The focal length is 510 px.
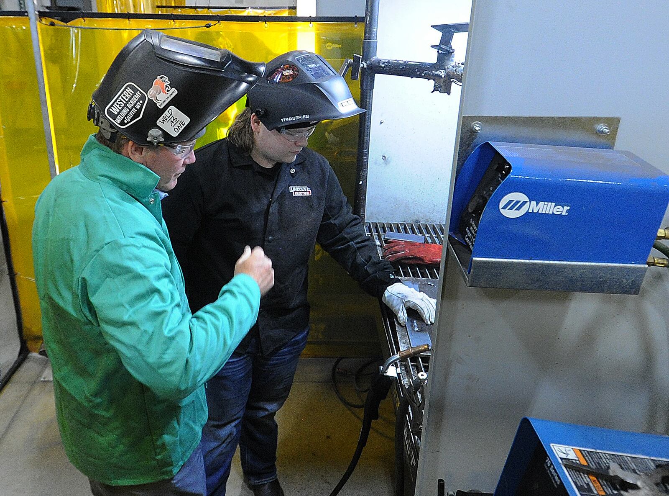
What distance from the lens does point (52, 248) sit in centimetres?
92

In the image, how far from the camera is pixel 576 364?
81cm

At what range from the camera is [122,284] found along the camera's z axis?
85cm

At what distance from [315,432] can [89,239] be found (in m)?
1.65

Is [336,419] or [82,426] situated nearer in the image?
[82,426]

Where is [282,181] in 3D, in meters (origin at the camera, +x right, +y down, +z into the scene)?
(-0.16, -0.20, 1.54)

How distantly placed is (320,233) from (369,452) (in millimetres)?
1016

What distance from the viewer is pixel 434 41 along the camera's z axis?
2129 millimetres

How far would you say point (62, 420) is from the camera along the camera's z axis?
3.81 feet

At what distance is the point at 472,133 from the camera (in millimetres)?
683

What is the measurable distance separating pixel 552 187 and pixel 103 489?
46.8 inches

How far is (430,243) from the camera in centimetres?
219

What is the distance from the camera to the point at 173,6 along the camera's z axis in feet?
10.8

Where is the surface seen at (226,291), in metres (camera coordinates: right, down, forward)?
(-0.21, 0.09, 1.02)

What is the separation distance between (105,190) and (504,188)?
698 mm

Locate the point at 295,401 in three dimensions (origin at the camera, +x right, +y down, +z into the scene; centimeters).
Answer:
(-19, 73, 244)

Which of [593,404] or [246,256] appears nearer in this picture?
[593,404]

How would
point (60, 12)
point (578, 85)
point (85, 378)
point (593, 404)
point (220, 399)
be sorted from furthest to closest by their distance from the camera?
point (60, 12), point (220, 399), point (85, 378), point (593, 404), point (578, 85)

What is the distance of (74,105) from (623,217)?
2.27 meters

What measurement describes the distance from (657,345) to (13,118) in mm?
2489

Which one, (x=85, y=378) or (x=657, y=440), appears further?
(x=85, y=378)

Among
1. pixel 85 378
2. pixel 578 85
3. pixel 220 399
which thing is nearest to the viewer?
pixel 578 85

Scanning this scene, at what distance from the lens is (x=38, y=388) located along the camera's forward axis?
2.45 m
